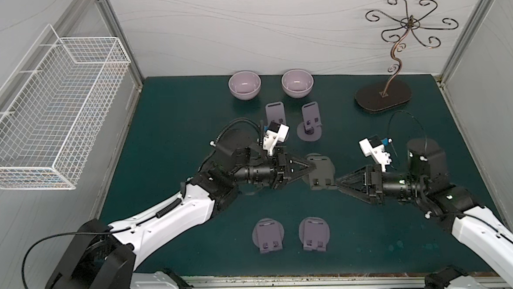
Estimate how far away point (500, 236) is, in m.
0.508
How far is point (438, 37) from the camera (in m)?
0.882
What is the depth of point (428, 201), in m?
0.601
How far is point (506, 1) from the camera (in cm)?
94.9
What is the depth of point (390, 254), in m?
0.834
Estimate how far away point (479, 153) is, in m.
1.084
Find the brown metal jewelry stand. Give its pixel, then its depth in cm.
(382, 96), 117.2 cm
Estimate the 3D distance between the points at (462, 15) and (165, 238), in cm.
109.8
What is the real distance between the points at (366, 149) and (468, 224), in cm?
25.3
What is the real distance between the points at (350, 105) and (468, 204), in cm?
64.6
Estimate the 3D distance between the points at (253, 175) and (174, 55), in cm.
70.2
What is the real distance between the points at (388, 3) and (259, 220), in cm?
76.1
